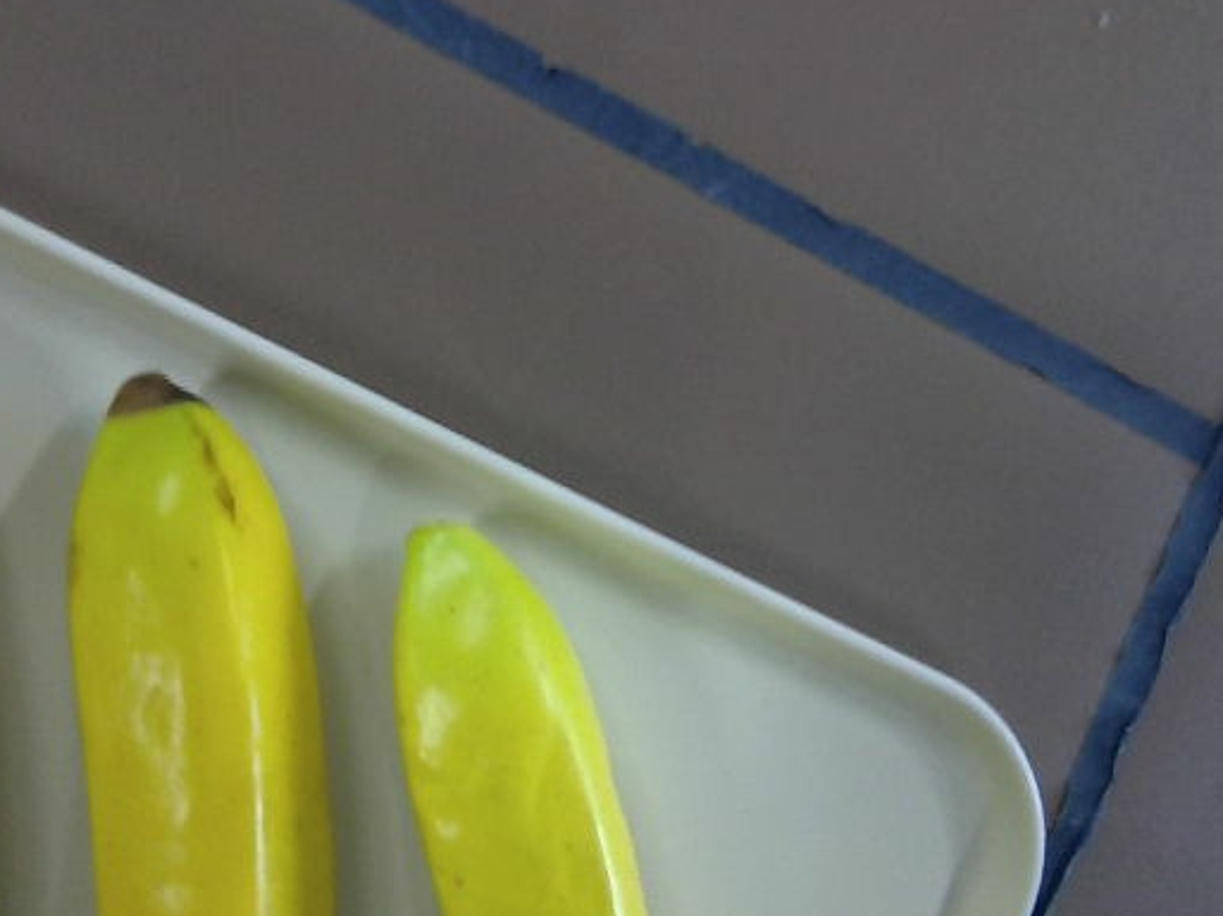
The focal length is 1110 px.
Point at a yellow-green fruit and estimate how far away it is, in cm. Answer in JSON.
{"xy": [518, 812], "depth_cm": 18.0}
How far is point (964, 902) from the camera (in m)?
0.221
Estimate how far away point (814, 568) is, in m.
0.224
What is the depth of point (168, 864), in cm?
17.4
